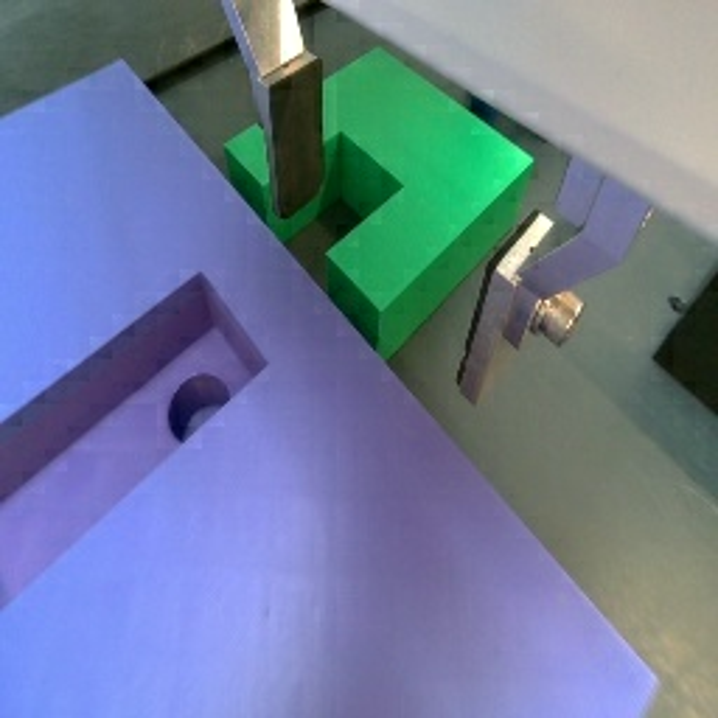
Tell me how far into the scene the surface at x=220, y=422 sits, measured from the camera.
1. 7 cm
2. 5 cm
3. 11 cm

3

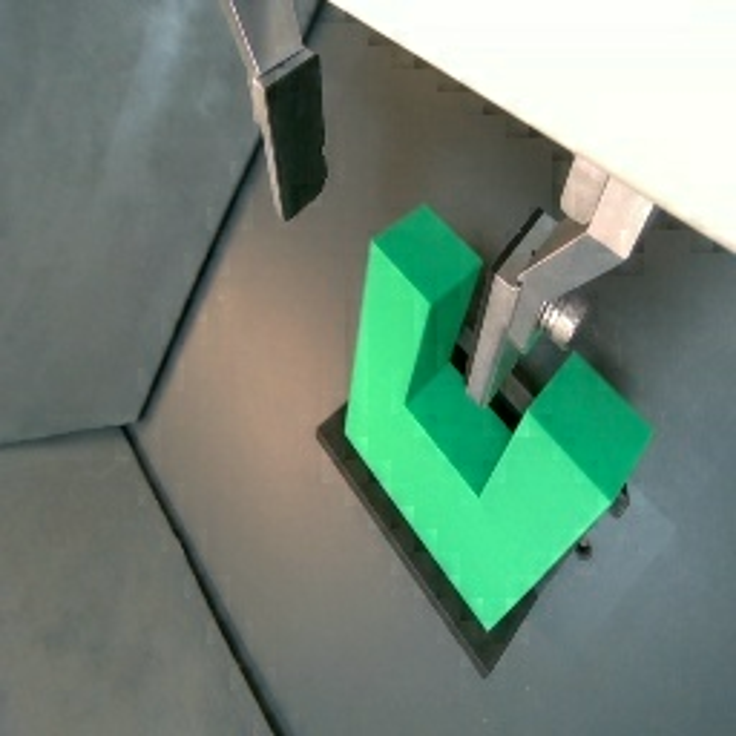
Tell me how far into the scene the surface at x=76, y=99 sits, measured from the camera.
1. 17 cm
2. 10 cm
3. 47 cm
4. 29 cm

4

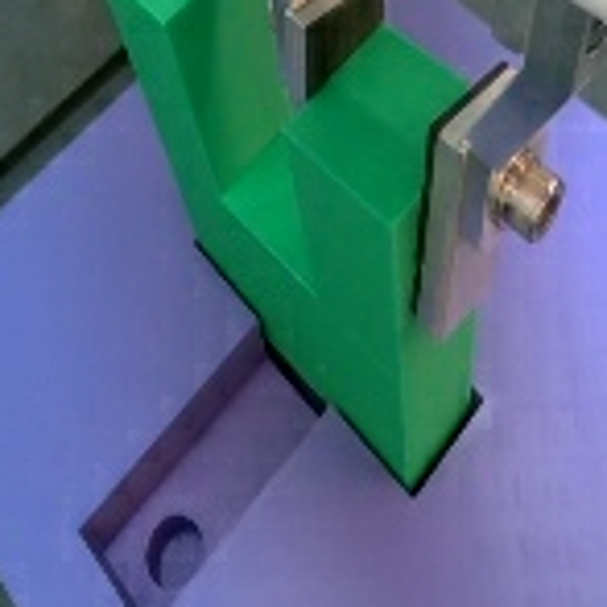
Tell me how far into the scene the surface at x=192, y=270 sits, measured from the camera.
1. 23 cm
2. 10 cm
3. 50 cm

1

